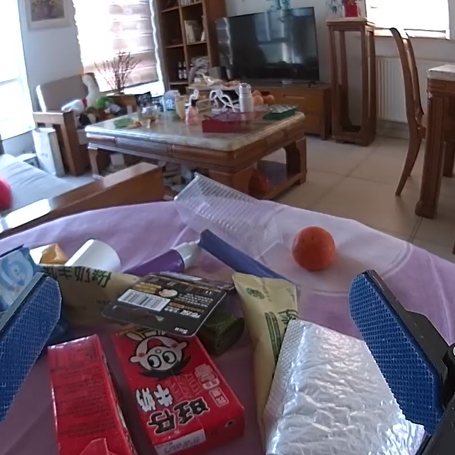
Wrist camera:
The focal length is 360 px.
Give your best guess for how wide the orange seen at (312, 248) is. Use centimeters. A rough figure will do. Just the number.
3
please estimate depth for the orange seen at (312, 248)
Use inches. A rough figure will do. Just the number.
10
